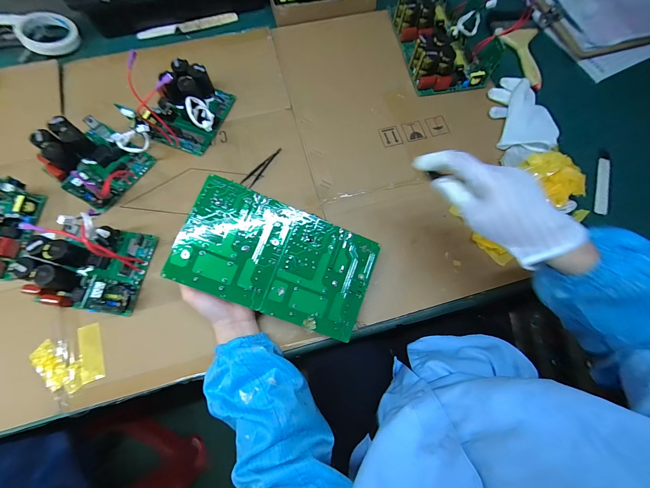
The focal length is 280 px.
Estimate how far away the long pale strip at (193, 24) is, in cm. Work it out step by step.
Edge pixels: (136, 37), (238, 17)
Real size ≈ 21.4 cm
Size in pixels = √((238 - 136)² + (37 - 17)²) = 104 px
Distance = focal length · real size / size in pixels = 280 · 21.4 / 104 = 57.6 cm
